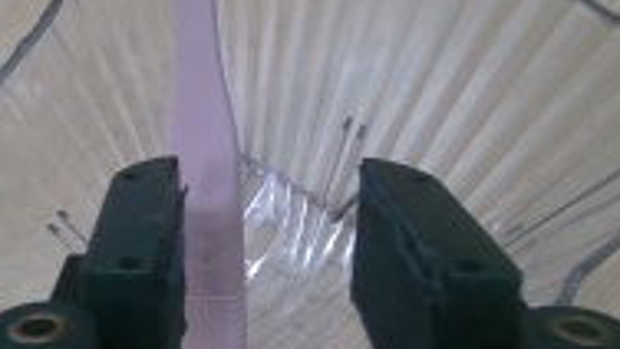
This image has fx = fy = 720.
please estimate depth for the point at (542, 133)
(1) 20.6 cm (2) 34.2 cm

(1)

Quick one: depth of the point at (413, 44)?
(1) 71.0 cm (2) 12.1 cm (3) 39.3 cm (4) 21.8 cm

(4)

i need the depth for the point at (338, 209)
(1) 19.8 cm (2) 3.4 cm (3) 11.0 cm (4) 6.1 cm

(1)

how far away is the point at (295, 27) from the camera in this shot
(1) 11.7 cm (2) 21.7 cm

(2)

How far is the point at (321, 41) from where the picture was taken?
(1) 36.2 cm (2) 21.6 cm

(2)

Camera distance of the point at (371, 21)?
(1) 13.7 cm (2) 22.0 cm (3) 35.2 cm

(2)

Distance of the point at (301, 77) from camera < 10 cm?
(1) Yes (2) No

(2)

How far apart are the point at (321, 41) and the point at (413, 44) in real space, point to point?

2.7 cm.

